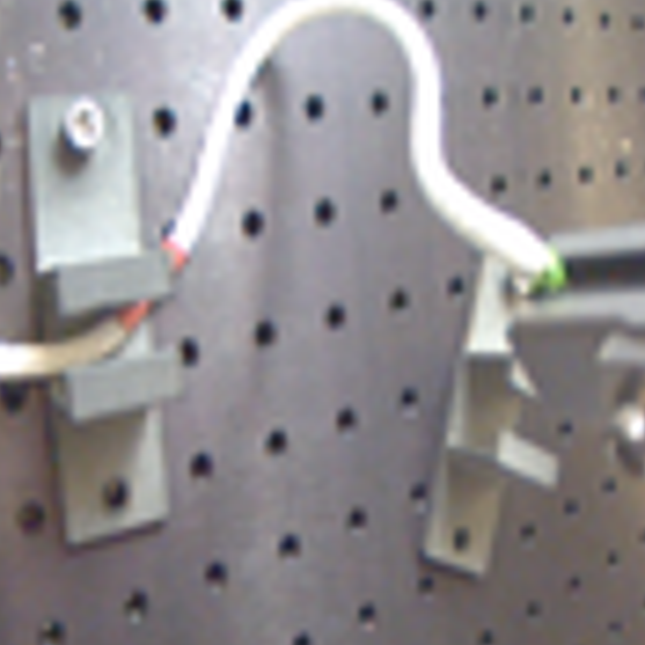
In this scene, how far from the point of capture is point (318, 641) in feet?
0.78

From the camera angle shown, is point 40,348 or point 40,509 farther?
point 40,509

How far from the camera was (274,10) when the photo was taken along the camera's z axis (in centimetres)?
23.1

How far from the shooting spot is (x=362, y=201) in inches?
9.73

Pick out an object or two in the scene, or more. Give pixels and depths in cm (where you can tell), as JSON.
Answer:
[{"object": "grey clip", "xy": [494, 436], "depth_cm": 26.2}, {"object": "cable", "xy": [348, 3]}]

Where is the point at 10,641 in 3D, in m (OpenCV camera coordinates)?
(-0.085, 0.064, 0.191)

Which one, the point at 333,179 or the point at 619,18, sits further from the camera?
the point at 619,18

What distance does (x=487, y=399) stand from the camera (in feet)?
0.86

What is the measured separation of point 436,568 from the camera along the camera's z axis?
263 millimetres

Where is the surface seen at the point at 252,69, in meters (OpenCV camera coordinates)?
(-0.020, -0.055, 0.217)

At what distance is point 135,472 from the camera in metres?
0.20

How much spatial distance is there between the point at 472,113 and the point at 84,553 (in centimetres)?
17.3

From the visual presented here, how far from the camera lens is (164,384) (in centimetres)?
19.2

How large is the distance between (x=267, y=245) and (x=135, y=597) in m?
0.09

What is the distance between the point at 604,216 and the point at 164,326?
0.626 feet

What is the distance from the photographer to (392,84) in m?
0.25

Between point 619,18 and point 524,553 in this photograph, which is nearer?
point 524,553

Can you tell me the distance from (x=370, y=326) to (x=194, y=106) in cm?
7.7
